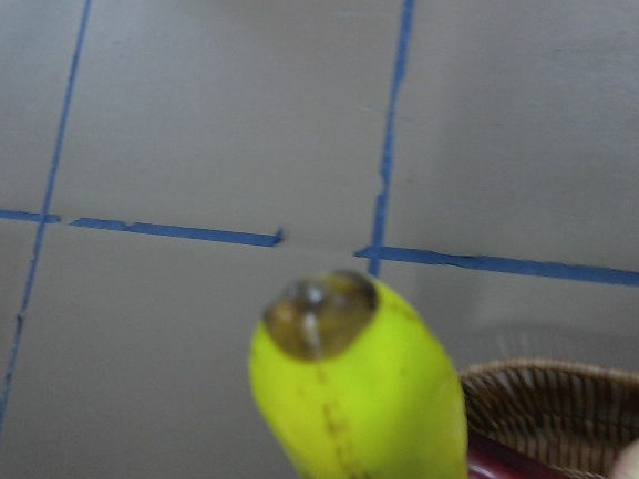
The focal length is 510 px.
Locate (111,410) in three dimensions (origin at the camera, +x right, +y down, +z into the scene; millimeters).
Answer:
(-194, 160, 482)

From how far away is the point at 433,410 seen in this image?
119 mm

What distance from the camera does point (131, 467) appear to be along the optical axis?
0.459 metres

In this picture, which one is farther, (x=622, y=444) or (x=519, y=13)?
(x=519, y=13)

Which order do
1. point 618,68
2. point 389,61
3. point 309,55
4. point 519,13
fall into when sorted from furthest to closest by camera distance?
point 309,55, point 389,61, point 519,13, point 618,68

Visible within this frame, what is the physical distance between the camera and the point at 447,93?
389 mm

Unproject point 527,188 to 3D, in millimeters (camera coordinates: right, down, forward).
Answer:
(144, -35, 351)

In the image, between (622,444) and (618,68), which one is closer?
(622,444)

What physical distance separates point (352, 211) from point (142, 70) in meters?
0.300

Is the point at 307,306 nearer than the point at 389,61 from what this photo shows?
Yes

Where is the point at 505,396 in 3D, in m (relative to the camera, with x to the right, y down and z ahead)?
(0.113, 0.095, 0.307)

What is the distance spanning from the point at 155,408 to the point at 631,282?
390 mm

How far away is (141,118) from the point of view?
53.4 centimetres

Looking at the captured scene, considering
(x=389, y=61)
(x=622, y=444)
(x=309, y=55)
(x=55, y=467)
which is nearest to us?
(x=622, y=444)

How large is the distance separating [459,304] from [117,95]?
1.388ft

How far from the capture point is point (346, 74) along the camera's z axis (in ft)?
1.420

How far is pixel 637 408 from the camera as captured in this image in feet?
0.907

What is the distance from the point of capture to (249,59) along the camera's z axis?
19.03 inches

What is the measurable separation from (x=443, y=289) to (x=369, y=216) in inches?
3.21

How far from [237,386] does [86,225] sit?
252 millimetres

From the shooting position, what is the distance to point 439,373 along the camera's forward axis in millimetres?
123

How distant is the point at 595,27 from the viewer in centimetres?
35.0

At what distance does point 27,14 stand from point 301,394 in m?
0.731
